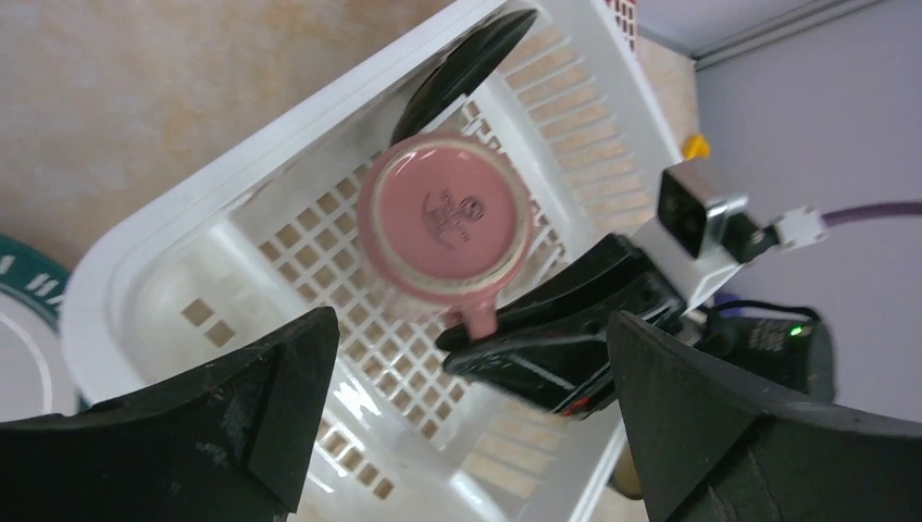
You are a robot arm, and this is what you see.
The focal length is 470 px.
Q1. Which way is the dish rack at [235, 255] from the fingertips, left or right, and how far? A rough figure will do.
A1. 12 cm left

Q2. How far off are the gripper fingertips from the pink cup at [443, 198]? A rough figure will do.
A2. 9 cm

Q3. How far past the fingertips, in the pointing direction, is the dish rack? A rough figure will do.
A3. 7 cm

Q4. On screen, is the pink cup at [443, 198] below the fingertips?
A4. no

